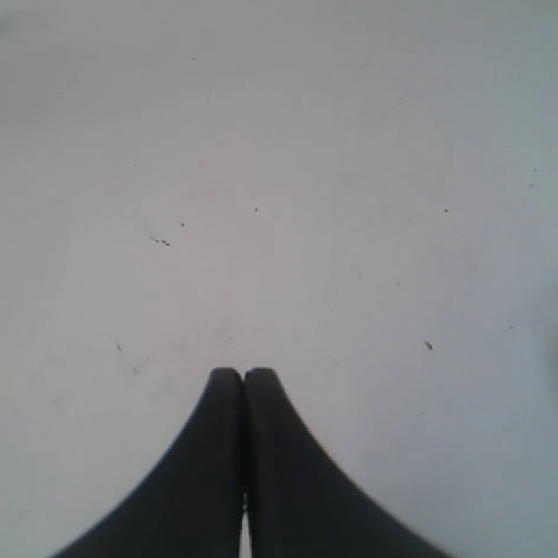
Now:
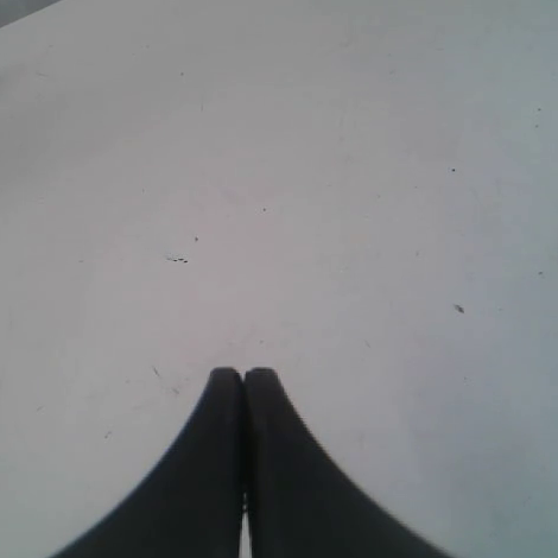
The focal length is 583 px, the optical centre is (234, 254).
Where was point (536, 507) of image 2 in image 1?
[473, 546]
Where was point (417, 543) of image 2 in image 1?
on the gripper
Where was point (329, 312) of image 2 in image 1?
[304, 324]
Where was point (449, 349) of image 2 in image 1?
[414, 381]
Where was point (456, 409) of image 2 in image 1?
[412, 439]
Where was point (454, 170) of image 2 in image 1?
[445, 212]
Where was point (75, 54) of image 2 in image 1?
[87, 16]
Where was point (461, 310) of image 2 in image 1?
[430, 347]
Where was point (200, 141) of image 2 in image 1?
[201, 131]
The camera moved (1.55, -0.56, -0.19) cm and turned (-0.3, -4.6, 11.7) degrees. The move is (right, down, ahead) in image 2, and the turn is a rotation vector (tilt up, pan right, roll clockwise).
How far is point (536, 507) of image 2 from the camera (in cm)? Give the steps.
In image 1: (473, 546)
Lens distortion: small
Corrected for the turn = (473, 546) rotated by (0.3, 4.6, -11.7) degrees = (586, 493)
Disparity in x = 586 - 536 = 50 px
Pixels from centre = 586 - 234 = 352 px
Depth = (focal length * move right - pixels from centre * move ahead) / disparity = (583 * 1.55 - 352 * (-0.19)) / 50 = (903.65 - (-66.88)) / 50 = 970.53 / 50 = 19.4 cm
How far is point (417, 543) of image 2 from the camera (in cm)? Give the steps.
In image 1: it moves with the camera, so can't triangulate
Depth by eye: about 6.4 cm
